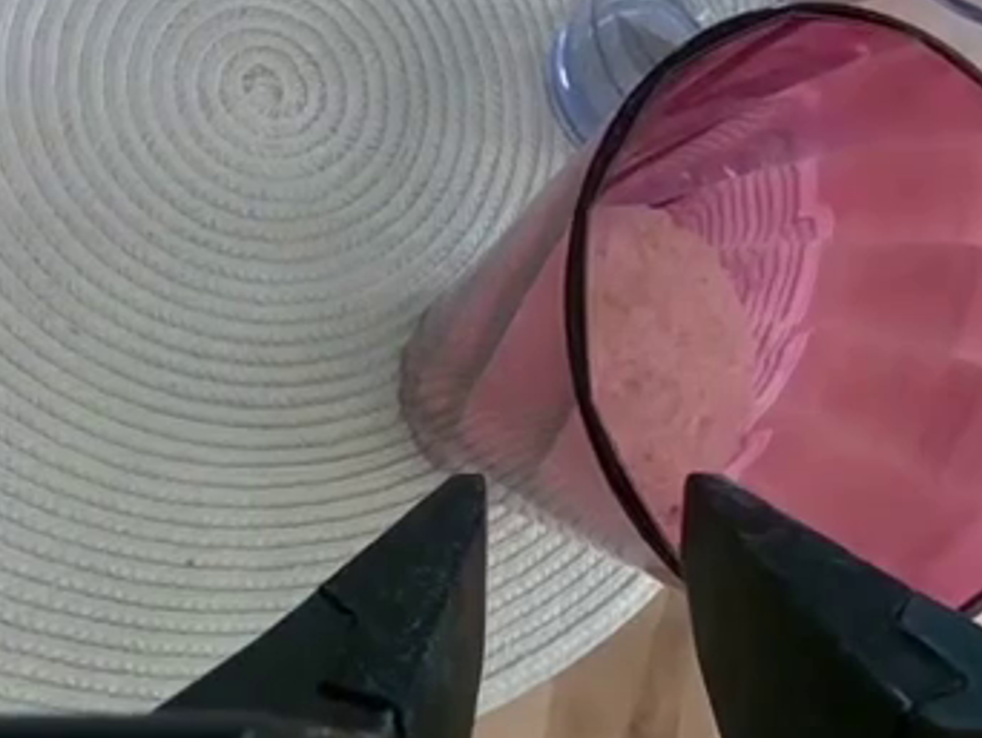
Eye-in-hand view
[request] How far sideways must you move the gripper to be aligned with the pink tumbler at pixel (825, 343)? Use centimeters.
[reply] Looks like 5.0 centimetres right.
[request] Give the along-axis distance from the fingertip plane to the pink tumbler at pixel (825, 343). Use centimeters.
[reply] 8.2 centimetres or so.
